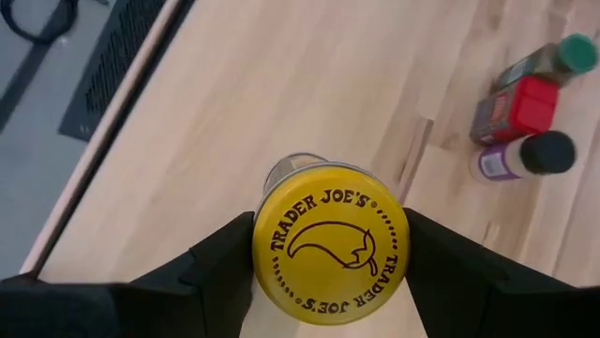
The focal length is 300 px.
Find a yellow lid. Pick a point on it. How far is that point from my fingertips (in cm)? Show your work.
Where the fingertips would meet: at (330, 225), depth ≈ 11.0 cm
Yellow lid: at (330, 240), depth ≈ 8.5 cm
Forward = object depth - fingertip depth = 8.5 - 11.0 = -2.5 cm
Right of the fingertips ≈ -0.2 cm
Down from the fingertips ≈ 0.0 cm
Straight-line distance = √(forward² + right² + down²) = √((-2.5)² + (-0.2)² + 0.0²) = 2.5 cm
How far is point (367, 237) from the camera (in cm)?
8.6
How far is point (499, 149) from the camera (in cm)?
35.8
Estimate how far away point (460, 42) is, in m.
0.434
